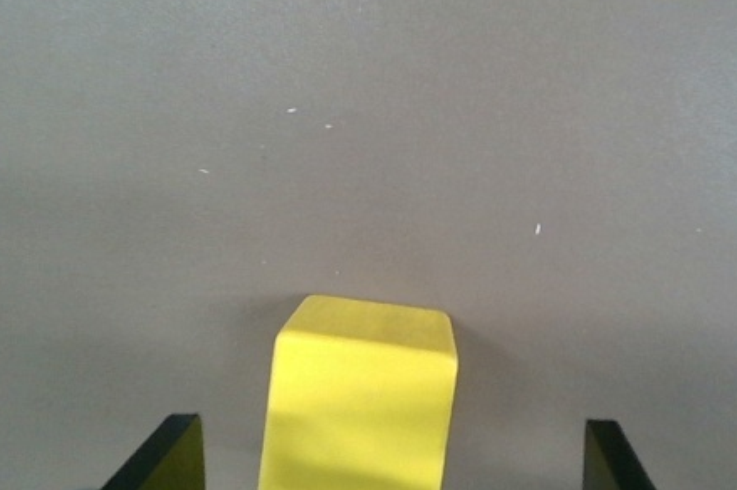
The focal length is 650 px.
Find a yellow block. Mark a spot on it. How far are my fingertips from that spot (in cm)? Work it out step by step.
Where the fingertips would meet: pixel (399, 435), depth ≈ 16.4 cm
Yellow block: pixel (365, 371), depth ≈ 17.2 cm
Ahead = object depth - fingertip depth = 17.2 - 16.4 = 0.8 cm
Right of the fingertips ≈ -1.0 cm
Down from the fingertips ≈ -1.4 cm
Straight-line distance = √(ahead² + right² + down²) = √(0.8² + (-1.0)² + (-1.4)²) = 1.9 cm
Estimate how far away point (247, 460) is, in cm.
22.1
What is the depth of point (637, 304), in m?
0.22
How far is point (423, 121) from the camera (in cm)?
21.4
